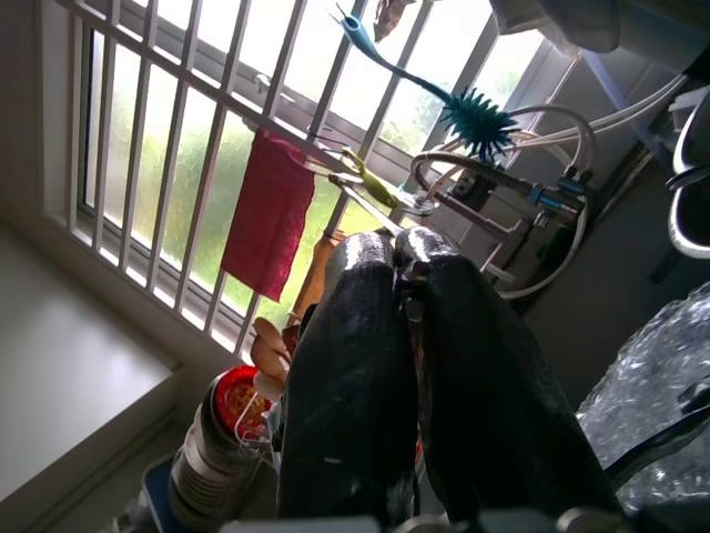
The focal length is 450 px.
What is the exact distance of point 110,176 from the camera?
43.15 inches

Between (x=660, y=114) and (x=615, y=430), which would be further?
(x=660, y=114)

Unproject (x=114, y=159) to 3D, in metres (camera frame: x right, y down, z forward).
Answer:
(-0.578, -0.239, 1.064)

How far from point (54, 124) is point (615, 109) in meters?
1.147

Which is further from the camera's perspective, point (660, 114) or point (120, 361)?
point (120, 361)

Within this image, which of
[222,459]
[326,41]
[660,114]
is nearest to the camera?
[660,114]

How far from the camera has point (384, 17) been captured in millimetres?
561

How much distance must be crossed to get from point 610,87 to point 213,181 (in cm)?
74.8

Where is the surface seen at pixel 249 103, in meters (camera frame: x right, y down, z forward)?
(-0.193, -0.284, 0.813)

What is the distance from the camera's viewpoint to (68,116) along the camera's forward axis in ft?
3.414

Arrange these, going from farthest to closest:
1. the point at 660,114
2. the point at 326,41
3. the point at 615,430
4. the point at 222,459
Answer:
the point at 222,459, the point at 326,41, the point at 660,114, the point at 615,430

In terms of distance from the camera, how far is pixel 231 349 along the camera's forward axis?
1.054 m

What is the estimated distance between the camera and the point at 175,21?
86.3 cm

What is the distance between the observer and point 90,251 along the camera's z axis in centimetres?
114.7

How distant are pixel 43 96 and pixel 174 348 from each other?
66.3cm

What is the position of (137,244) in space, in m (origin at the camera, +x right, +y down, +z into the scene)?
(-0.561, -0.035, 1.141)

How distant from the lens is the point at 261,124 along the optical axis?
80.2cm

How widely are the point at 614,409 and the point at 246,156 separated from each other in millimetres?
830

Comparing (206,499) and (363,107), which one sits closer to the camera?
(363,107)

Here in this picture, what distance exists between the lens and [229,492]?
1.004m

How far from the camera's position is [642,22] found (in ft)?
1.313

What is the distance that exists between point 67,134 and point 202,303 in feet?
1.706

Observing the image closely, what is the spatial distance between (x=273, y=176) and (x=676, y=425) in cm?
75.6
